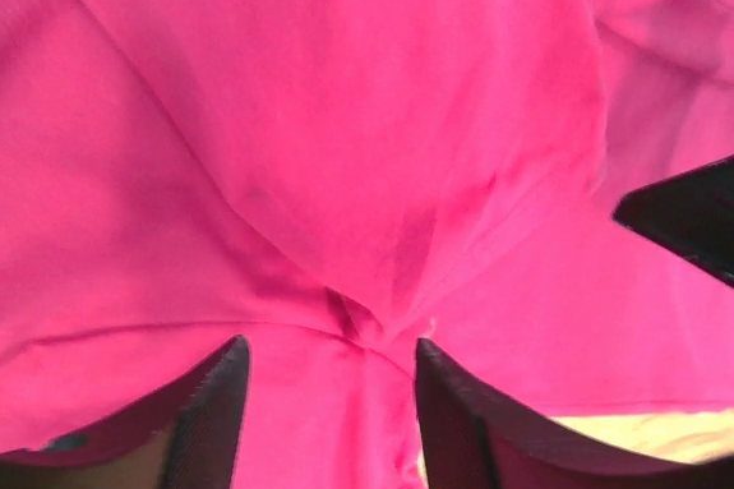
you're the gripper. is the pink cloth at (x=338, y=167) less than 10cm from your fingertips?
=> yep
